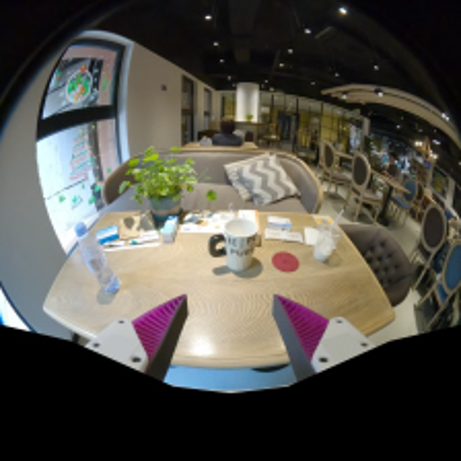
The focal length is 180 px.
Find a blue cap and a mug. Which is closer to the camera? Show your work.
Blue cap: at (81, 229), depth ≈ 29.3 cm
Mug: at (235, 254), depth ≈ 46.9 cm
Compare the depths: 29.3 < 46.9
Closer to the camera: blue cap
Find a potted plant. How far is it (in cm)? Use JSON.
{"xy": [161, 182], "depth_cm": 59.3}
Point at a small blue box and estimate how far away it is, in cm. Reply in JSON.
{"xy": [108, 233], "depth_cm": 58.2}
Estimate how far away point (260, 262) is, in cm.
54.5
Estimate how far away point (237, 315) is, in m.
0.39
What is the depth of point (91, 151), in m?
1.13
